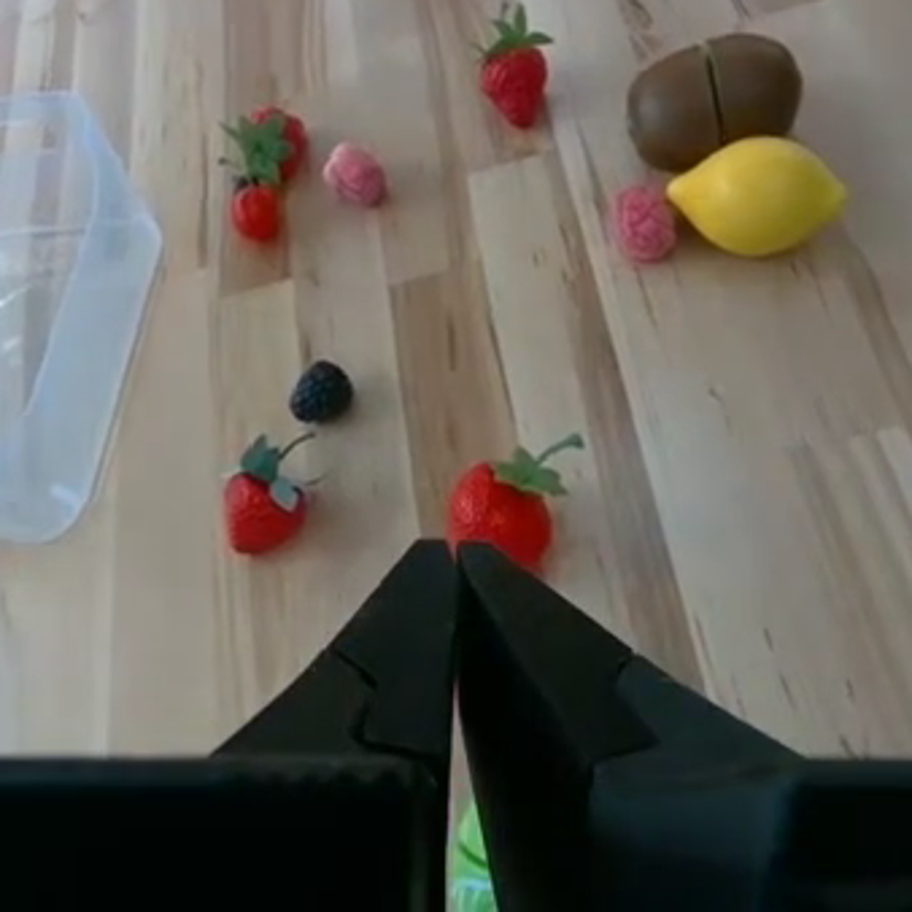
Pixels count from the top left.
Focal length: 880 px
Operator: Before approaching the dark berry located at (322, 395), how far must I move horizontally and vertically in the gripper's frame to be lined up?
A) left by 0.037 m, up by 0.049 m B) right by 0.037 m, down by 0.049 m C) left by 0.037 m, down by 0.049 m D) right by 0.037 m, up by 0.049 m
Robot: C
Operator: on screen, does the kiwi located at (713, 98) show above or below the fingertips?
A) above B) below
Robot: A
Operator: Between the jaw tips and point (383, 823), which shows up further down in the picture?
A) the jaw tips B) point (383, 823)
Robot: B
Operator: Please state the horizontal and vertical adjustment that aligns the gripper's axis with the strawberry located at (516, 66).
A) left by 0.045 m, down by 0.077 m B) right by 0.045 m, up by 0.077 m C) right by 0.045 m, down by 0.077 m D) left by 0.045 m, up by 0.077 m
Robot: B
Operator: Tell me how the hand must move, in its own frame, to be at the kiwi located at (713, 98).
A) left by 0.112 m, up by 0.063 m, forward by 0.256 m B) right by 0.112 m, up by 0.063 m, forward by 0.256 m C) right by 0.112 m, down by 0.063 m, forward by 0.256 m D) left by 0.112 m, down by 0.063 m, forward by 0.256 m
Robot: B
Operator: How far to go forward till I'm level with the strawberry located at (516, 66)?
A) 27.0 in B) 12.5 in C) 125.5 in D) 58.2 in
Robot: B
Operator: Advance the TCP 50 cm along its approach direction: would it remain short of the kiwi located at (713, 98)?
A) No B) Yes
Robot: A
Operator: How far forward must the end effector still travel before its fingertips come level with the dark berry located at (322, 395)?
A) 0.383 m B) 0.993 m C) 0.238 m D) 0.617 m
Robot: C
